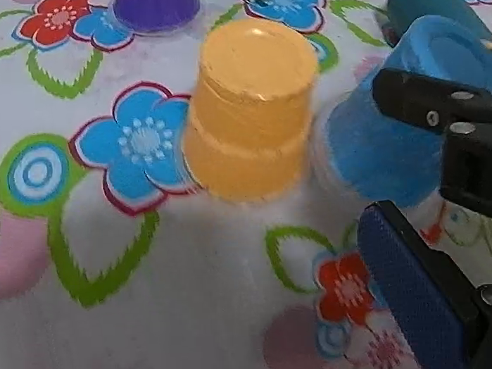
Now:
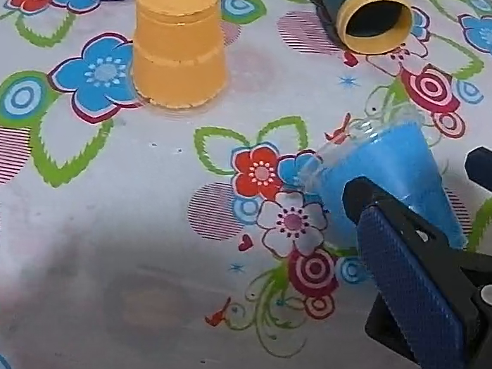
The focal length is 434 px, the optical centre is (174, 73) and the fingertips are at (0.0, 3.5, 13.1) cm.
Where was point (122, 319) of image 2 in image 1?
out of view
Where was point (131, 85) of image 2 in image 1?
[181, 163]
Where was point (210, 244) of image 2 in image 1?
out of view
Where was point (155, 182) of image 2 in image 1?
[218, 306]
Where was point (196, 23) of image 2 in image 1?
[283, 106]
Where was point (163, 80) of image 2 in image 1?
[231, 172]
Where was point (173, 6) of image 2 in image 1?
[255, 84]
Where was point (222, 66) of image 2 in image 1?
[303, 147]
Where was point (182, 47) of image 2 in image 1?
[262, 134]
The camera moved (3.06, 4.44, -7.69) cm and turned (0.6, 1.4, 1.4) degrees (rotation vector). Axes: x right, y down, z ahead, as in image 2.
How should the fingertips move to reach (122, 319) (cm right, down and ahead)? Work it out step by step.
In image 1: out of view, so can't triangulate
Depth: about 19.6 cm
Right of the camera: about -2.7 cm
Down from the camera: about 12.6 cm
From the fingertips = (right, down, depth) - fingertips = (-2.7, 12.6, 19.6) - (0.0, 3.5, 13.1) = (-2.7, 9.1, 6.5) cm
Would the fingertips close on that exact spot? no
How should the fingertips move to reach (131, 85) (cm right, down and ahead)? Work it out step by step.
In image 1: (181, 163)
Lens distortion: small
With the camera's turn undone = (181, 163) rotated by (-0.6, -1.4, -1.4) degrees = (173, 168)
Disparity in y = 168 - 85 = 83 px
Pixels from centre = 168 - 73 = 95 px
Depth = (focal length * move down - pixels from centre * move ahead) / disparity = (434 * 4.44 - 95 * (-7.69)) / 83 = (1926.96 - (-730.55)) / 83 = 2657.51 / 83 = 32.0 cm
Right of the camera = (x - centre x) * depth / focal length = (131 - 174) * 32.0 / 434 = -3.2 cm
Down from the camera = (y - centre y) * depth / focal length = (85 - 73) * 32.0 / 434 = 0.9 cm
From the fingertips = (right, down, depth) - fingertips = (-3.2, 0.9, 32.0) - (0.0, 3.5, 13.1) = (-3.2, -2.6, 18.9) cm
Would the fingertips close on that exact spot? no
